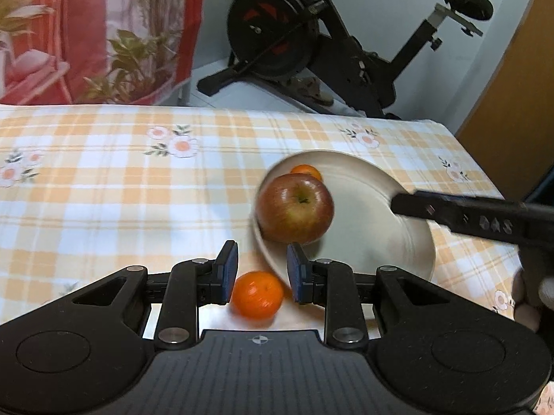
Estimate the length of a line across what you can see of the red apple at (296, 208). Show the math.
Actual size ≈ 6.5 cm
Endpoints: (256, 207), (333, 209)
Size in pixels = sqrt((333 - 256)^2 + (209 - 207)^2) = 77 px
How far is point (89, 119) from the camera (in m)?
0.33
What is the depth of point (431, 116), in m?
1.26
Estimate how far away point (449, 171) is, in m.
0.42
